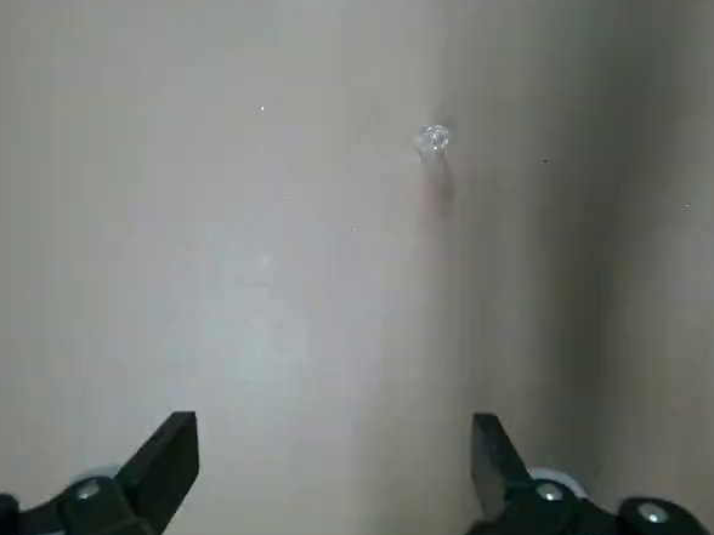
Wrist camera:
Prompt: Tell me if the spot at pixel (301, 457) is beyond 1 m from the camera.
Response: Nope

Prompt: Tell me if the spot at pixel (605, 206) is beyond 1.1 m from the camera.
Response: Nope

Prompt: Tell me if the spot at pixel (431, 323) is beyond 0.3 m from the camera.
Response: Yep

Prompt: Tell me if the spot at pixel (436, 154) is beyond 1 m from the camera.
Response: Nope

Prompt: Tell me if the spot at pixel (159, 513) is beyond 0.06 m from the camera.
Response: Yep

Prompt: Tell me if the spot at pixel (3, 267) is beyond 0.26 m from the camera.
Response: Yep

